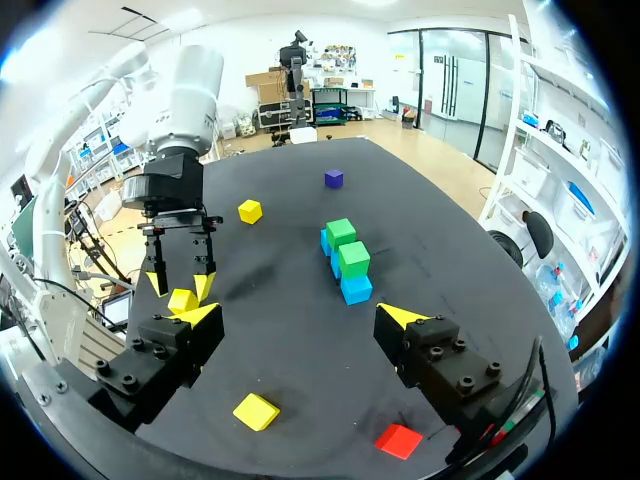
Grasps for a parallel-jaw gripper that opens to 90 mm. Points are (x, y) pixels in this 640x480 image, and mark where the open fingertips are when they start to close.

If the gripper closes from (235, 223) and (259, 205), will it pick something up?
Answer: Yes

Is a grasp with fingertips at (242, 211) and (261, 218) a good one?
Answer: Yes

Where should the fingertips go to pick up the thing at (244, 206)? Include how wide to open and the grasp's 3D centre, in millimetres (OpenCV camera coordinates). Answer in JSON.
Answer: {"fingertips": [[231, 216], [266, 220]], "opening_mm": 77, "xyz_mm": [-108, -26, 381]}

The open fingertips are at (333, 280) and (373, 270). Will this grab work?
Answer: Yes

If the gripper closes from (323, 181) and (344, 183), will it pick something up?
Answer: Yes

